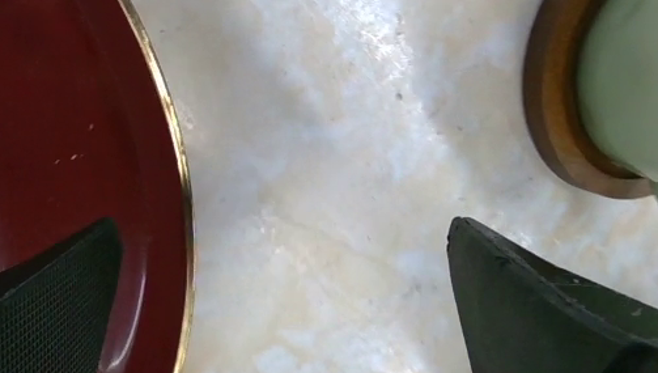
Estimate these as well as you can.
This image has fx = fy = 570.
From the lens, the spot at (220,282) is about 8 inches away.
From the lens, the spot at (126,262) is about 7 inches away.
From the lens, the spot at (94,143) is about 6 inches away.
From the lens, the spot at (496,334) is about 5 inches away.
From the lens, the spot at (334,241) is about 8 inches away.
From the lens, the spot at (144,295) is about 7 inches away.
